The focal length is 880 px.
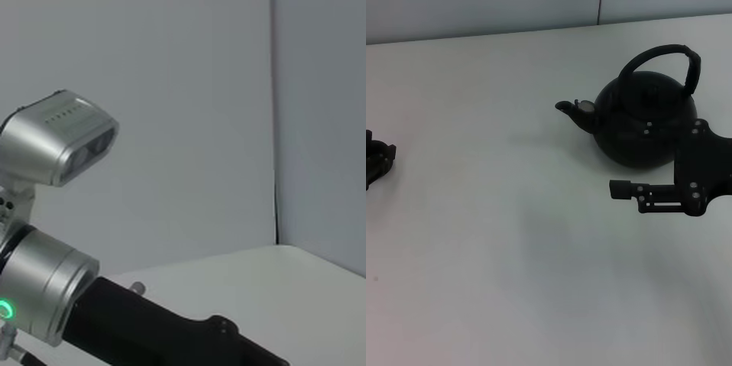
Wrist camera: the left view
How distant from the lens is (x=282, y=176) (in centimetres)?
96.9

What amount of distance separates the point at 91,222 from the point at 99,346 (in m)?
0.403

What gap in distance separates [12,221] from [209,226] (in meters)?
0.464

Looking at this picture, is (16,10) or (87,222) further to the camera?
(87,222)

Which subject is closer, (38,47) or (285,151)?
(38,47)

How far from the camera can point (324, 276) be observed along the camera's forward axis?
878 millimetres

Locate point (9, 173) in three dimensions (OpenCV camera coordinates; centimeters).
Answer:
(-9.7, -0.5, 48.8)

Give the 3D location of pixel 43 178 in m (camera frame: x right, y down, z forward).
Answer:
(-0.077, -0.003, 0.481)

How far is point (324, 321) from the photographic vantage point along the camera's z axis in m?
0.765

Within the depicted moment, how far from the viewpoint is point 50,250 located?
50.3cm

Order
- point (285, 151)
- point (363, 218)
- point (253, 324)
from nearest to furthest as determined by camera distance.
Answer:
point (253, 324) → point (363, 218) → point (285, 151)

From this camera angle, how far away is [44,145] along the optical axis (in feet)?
1.557

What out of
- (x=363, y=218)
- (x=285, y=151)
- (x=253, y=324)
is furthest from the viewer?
(x=285, y=151)

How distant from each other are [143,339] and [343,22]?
1.464 ft

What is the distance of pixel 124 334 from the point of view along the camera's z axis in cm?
48.7

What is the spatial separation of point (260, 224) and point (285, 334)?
0.247 m

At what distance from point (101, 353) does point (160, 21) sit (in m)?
0.457

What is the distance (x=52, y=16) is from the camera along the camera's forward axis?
0.823 m

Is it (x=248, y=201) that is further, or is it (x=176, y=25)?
(x=248, y=201)

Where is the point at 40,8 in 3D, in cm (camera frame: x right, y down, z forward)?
(-13.4, -16.4, 81.5)

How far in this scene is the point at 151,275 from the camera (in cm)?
90.8

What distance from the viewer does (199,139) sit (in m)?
0.920

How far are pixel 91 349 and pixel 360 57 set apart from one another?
43.4cm
